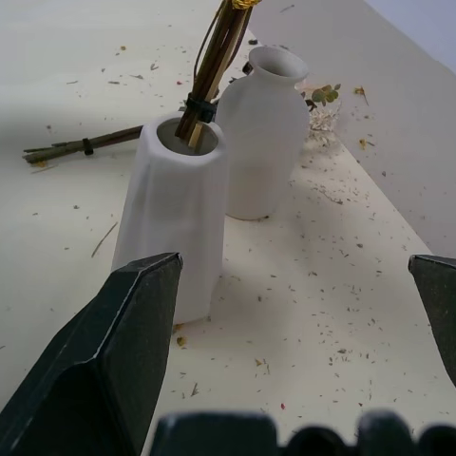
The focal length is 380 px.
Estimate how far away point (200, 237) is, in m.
0.207
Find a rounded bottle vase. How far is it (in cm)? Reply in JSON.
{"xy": [260, 133], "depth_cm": 28.1}
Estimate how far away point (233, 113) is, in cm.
28.4
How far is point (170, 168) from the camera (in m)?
0.175
